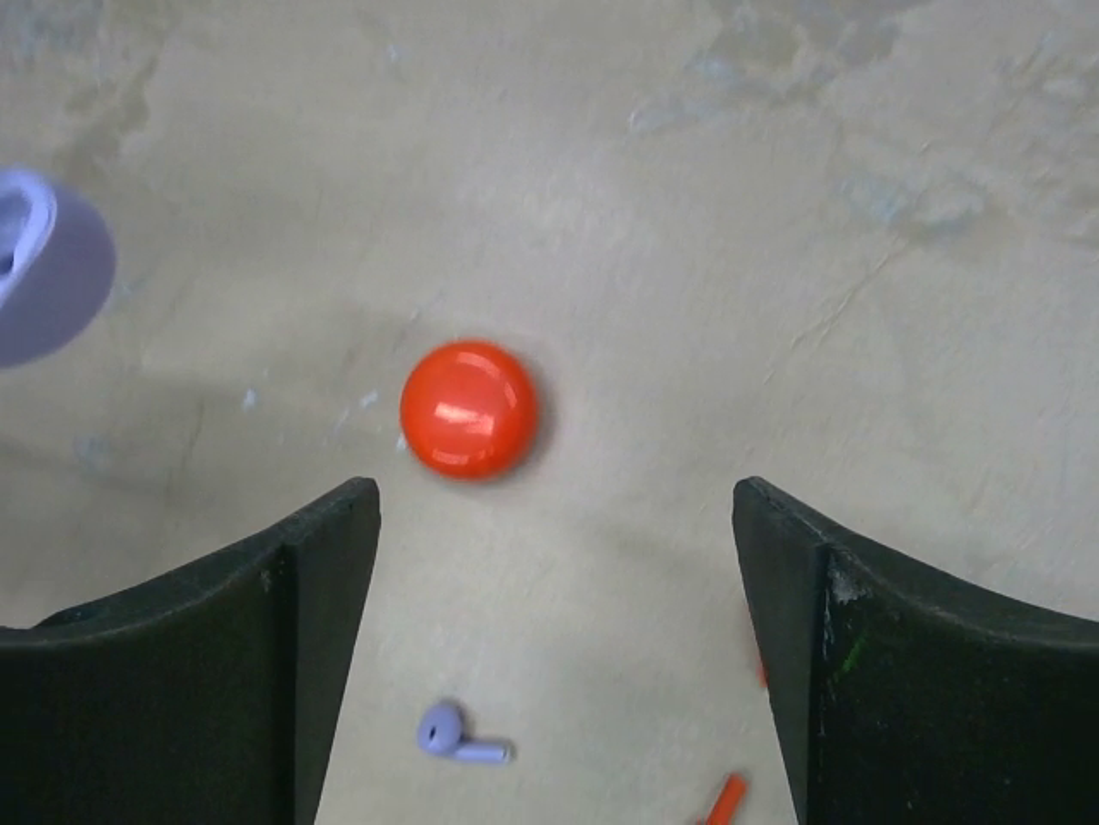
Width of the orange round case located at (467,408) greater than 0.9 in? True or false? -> true
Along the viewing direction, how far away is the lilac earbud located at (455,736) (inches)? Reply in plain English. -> Looking through the camera, the lilac earbud located at (455,736) is about 9.0 in away.
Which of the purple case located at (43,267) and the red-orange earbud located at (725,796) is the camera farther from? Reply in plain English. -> Seen from the camera, of the purple case located at (43,267) and the red-orange earbud located at (725,796) the further one is the red-orange earbud.
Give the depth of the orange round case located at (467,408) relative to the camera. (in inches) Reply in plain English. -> From the viewpoint of this photo, the orange round case located at (467,408) is 8.9 in away.
